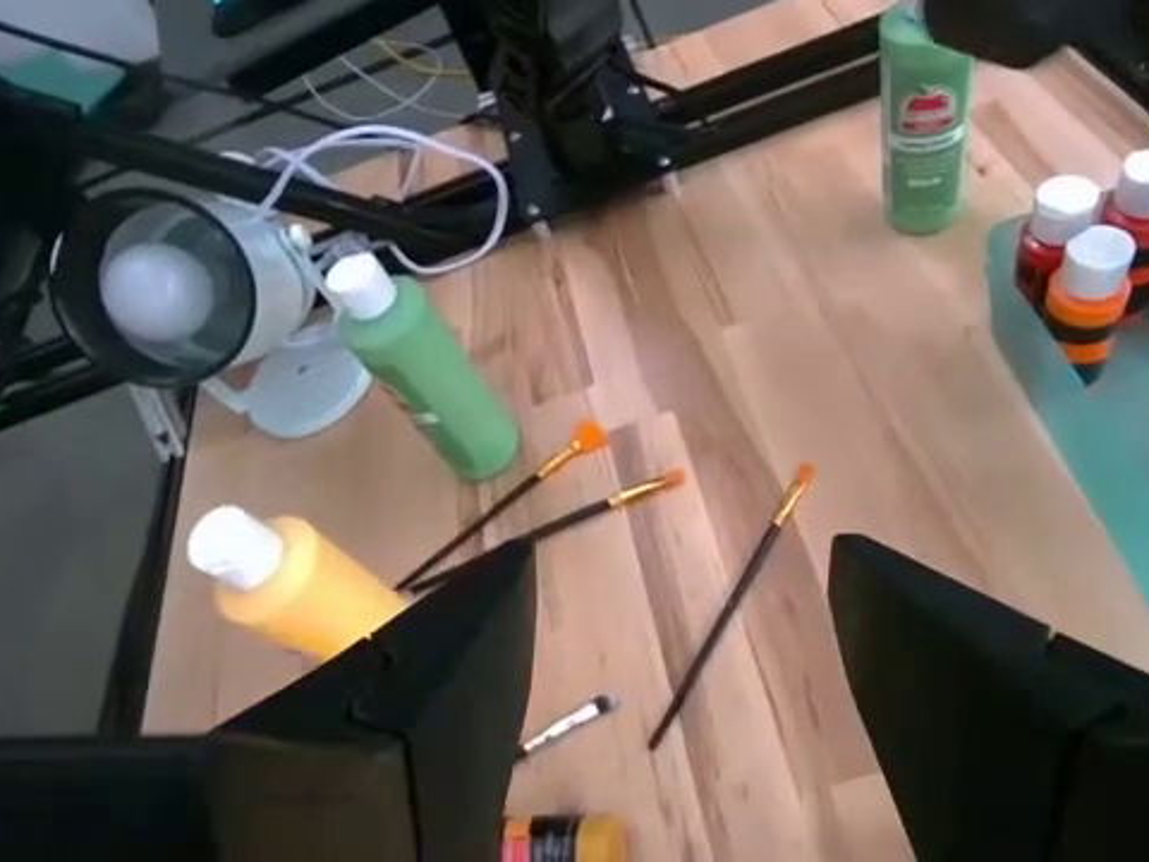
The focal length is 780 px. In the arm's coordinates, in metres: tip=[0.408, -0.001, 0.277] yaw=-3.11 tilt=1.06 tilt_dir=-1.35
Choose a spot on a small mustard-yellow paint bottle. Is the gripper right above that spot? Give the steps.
Small mustard-yellow paint bottle: pixel (298, 590)
Going straight down, the gripper lands: below the picture
Gap right in the picture ≈ -0.199 m
Gap up in the picture ≈ 0.091 m
Picture right, in the arm's axes = (cos(yaw), sin(yaw)) = (cos(-3.11), sin(-3.11)) = (-1.000, -0.032)
Picture up, in the arm's axes = (-sin(yaw), cos(yaw)) = (0.032, -1.000)
Move = gap right × picture right + gap up × picture up = -0.199 × (-1.000, -0.032) + 0.091 × (0.032, -1.000) = (0.202, -0.085) m
Target = tip + move = (0.408, -0.001) + (0.202, -0.085) = (0.610, -0.086) m
Length of the move = √(0.202² + (-0.085)²) = 0.219 m
Lined up (within 0.02 m)? 0.219 ≥ 0.02, so no
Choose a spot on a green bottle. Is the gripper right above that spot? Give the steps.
Green bottle: pixel (398, 336)
Going straight down, the gripper lands: below the picture
Gap right in the picture ≈ -0.175 m
Gap up in the picture ≈ 0.224 m
Picture right, in the arm's axes = (cos(yaw), sin(yaw)) = (cos(-3.11), sin(-3.11)) = (-1.000, -0.032)
Picture up, in the arm's axes = (-sin(yaw), cos(yaw)) = (0.032, -1.000)
Move = gap right × picture right + gap up × picture up = -0.175 × (-1.000, -0.032) + 0.224 × (0.032, -1.000) = (0.182, -0.218) m
Target = tip + move = (0.408, -0.001) + (0.182, -0.218) = (0.590, -0.219) m
Length of the move = √(0.182² + (-0.218)²) = 0.284 m
Lined up (within 0.02 m)? 0.284 ≥ 0.02, so no
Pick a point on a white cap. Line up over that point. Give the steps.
White cap: pixel (233, 542)
Going straight down, the gripper lands: below the picture
Gap right in the picture ≈ -0.210 m
Gap up in the picture ≈ 0.099 m
Picture right, in the arm's axes = (cos(yaw), sin(yaw)) = (cos(-3.11), sin(-3.11)) = (-1.000, -0.032)
Picture up, in the arm's axes = (-sin(yaw), cos(yaw)) = (0.032, -1.000)
Move = gap right × picture right + gap up × picture up = -0.210 × (-1.000, -0.032) + 0.099 × (0.032, -1.000) = (0.213, -0.092) m
Target = tip + move = (0.408, -0.001) + (0.213, -0.092) = (0.621, -0.093) m
Length of the move = √(0.213² + (-0.092)²) = 0.232 m
Lined up before the move (within 0.02 m)? 0.232 ≥ 0.02, so no
